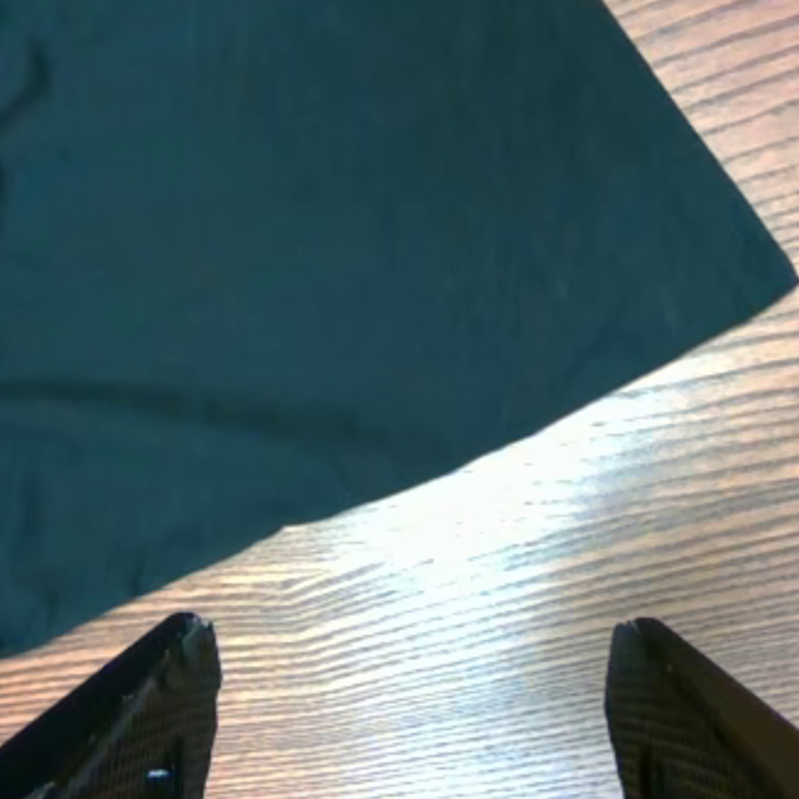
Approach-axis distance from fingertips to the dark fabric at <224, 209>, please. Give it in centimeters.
Still 24.3 cm.
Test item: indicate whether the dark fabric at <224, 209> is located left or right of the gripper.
Left, no doubt.
